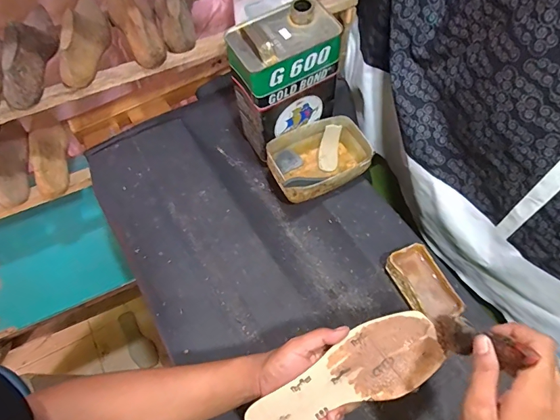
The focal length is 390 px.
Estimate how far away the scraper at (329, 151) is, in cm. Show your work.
Endpoints: (332, 123), (327, 172)
Physical size ≈ 9.6 cm
Apparent size = √((332 - 327)² + (172 - 123)²) = 49 px
Distance from the camera = focal length · physical size / apparent size = 390 · 9.6 / 49 = 76.4 cm
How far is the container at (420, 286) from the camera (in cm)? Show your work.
Endpoints: (406, 246), (454, 316)
Physical size ≈ 13.5 cm
Apparent size = √((454 - 406)² + (316 - 246)²) = 85 px
Distance from the camera = focal length · physical size / apparent size = 390 · 13.5 / 85 = 61.9 cm
